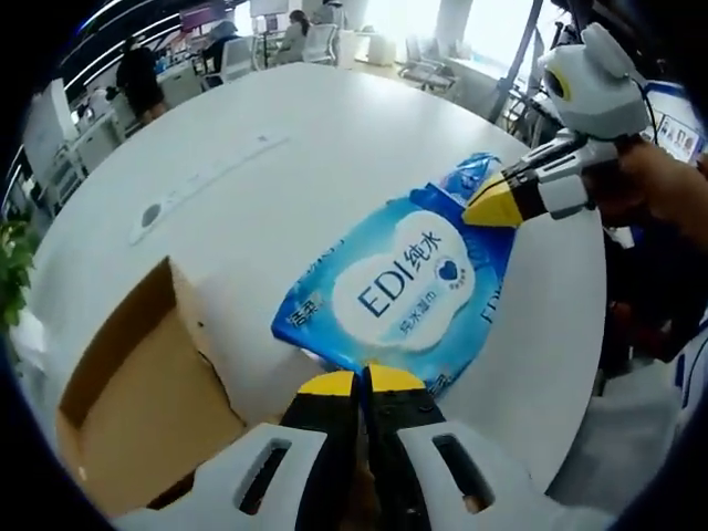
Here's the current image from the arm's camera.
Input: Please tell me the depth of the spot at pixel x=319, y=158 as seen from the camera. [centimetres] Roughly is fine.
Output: 29 centimetres
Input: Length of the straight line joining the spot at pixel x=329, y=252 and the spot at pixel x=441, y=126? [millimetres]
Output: 395 millimetres
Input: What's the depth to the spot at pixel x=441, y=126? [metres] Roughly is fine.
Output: 0.38 metres
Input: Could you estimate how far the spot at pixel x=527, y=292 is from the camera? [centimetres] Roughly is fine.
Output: 21 centimetres
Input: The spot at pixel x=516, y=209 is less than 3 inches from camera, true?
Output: no
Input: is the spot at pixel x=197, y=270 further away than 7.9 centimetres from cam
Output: yes
